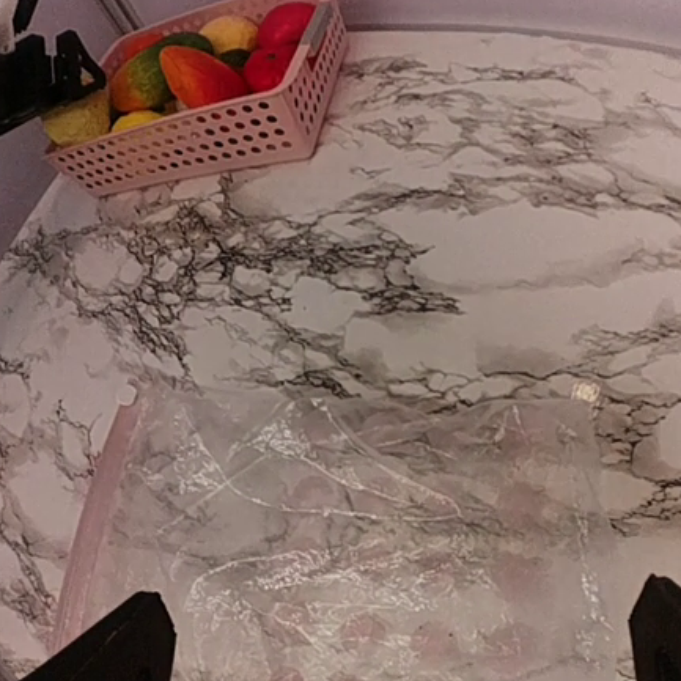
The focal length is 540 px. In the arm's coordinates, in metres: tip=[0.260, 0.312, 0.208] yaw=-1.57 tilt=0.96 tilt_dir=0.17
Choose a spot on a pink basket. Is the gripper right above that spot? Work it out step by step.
Pink basket: at (263, 128)
Where the gripper would land: (483, 613)
Offset right in the picture ≈ -0.143 m
Offset up in the picture ≈ 0.353 m
Picture right, in the arm's axes = (cos(yaw), sin(yaw)) = (cos(-1.57), sin(-1.57)) = (0.001, -1.000)
Picture up, in the arm's axes = (-sin(yaw), cos(yaw)) = (1.000, 0.001)
Move = offset right * picture right + offset up * picture up = -0.143 * (0.001, -1.000) + 0.353 * (1.000, 0.001) = (0.353, 0.143) m
Goal = tip + move = (0.260, 0.312) + (0.353, 0.143) = (0.613, 0.455) m
Distance to move = sqrt(0.353^2 + 0.143^2) = 0.381 m
Lined up (within 0.02 m)? 0.381 >= 0.02, so no
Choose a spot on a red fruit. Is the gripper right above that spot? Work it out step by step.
Red fruit: at (203, 80)
Where the gripper would land: (483, 613)
Offset right in the picture ≈ -0.184 m
Offset up in the picture ≈ 0.381 m
Picture right, in the arm's axes = (cos(yaw), sin(yaw)) = (cos(-1.57), sin(-1.57)) = (0.001, -1.000)
Picture up, in the arm's axes = (-sin(yaw), cos(yaw)) = (1.000, 0.001)
Move = offset right * picture right + offset up * picture up = -0.184 * (0.001, -1.000) + 0.381 * (1.000, 0.001) = (0.381, 0.184) m
Goal = tip + move = (0.260, 0.312) + (0.381, 0.184) = (0.641, 0.496) m
Distance to move = sqrt(0.381^2 + 0.184^2) = 0.423 m
Lined up (within 0.02 m)? 0.423 >= 0.02, so no
